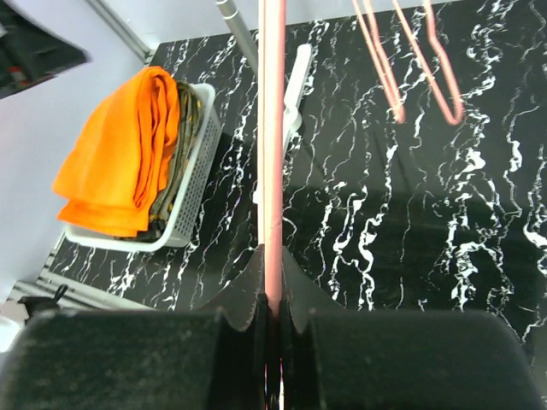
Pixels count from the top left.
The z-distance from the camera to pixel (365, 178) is 56 cm.
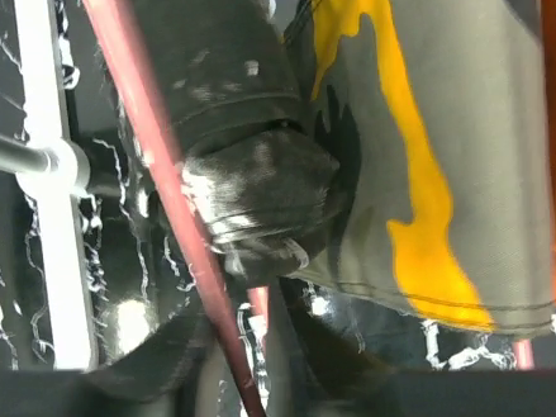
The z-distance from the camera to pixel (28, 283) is 44 cm.
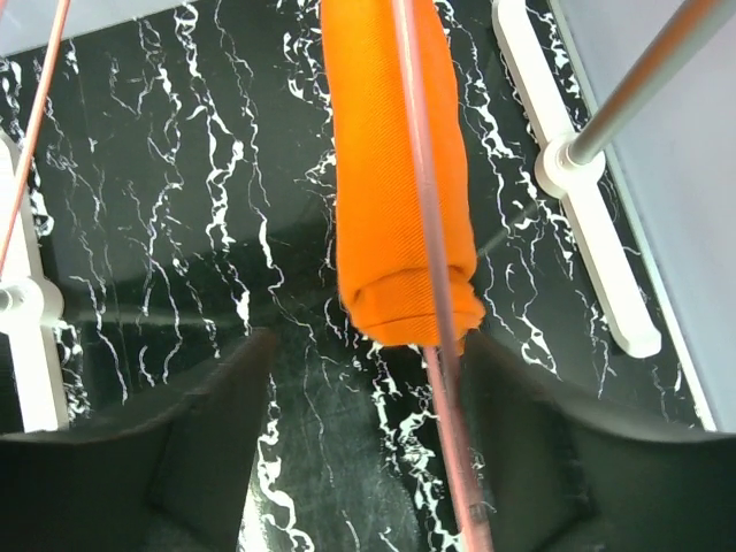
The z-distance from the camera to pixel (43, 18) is 47 cm.
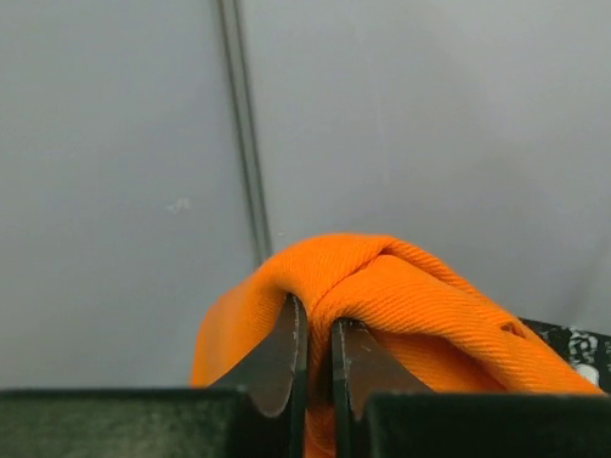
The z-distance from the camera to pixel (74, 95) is 48 cm.
